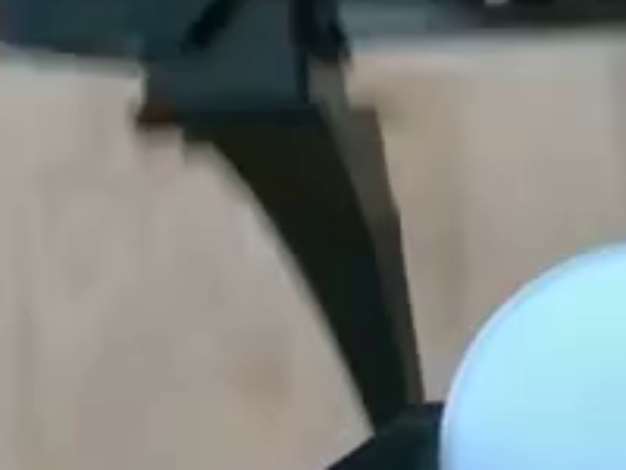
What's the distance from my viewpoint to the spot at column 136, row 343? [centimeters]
about 28.5 cm
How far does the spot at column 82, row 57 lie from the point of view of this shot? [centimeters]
about 15.3 cm
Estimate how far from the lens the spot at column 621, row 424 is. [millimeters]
about 91 mm
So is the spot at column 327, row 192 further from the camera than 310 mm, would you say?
no
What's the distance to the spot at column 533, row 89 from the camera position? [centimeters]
about 29.8 cm
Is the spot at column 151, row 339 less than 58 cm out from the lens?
yes
